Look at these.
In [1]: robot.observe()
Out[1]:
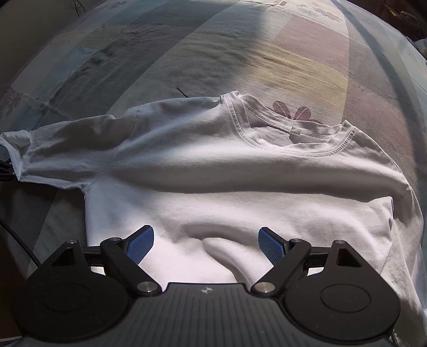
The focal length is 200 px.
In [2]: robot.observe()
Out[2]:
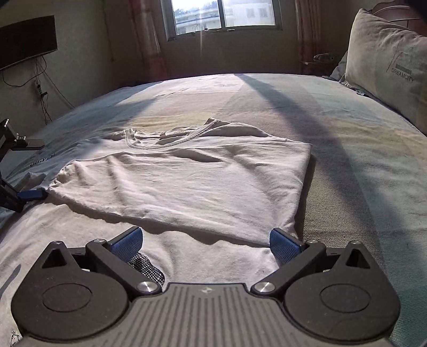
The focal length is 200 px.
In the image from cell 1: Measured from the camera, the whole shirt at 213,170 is 23.1 cm away.
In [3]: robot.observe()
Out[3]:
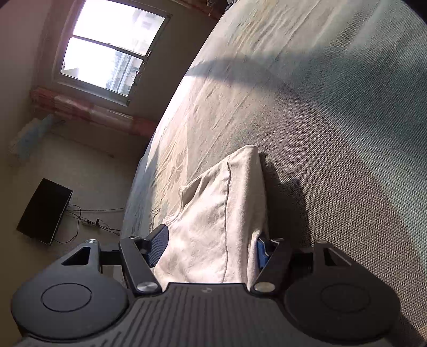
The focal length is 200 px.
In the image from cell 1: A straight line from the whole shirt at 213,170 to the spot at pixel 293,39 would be 36.5 cm long.
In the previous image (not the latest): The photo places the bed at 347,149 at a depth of 24.3 cm.
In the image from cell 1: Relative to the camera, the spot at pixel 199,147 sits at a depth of 24.3 cm.
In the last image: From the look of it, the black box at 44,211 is 156.5 cm from the camera.
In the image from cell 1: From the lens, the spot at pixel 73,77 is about 35.6 cm away.
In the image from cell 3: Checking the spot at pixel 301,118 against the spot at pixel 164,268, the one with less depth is the spot at pixel 301,118.
